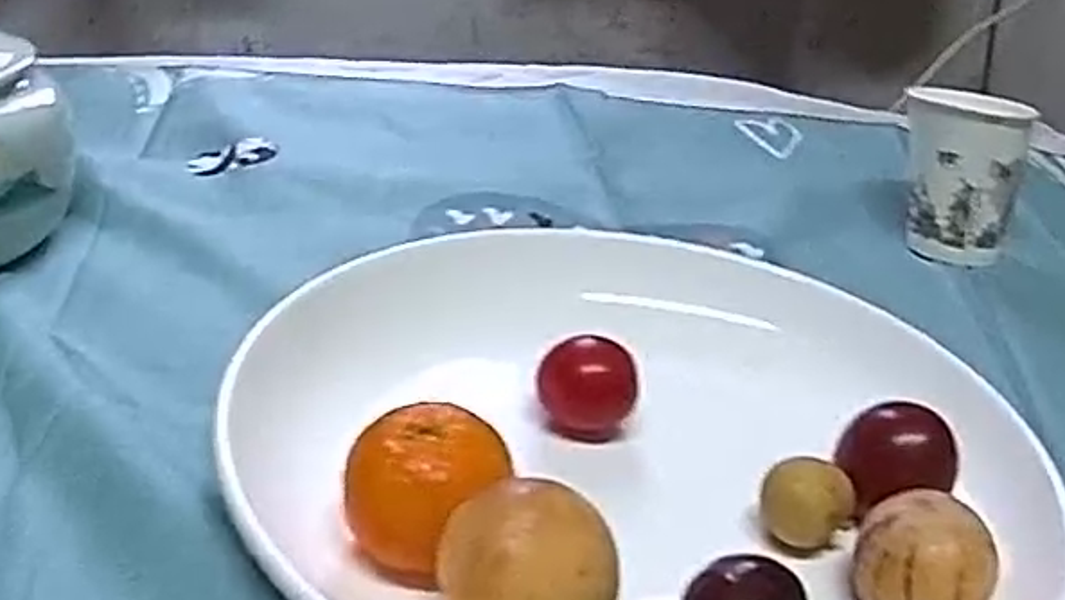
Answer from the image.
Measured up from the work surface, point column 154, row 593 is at zero millimetres.
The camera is one hundred ninety-nine millimetres above the work surface.
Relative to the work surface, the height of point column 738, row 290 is twenty-one millimetres.
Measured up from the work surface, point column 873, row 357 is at nineteen millimetres.
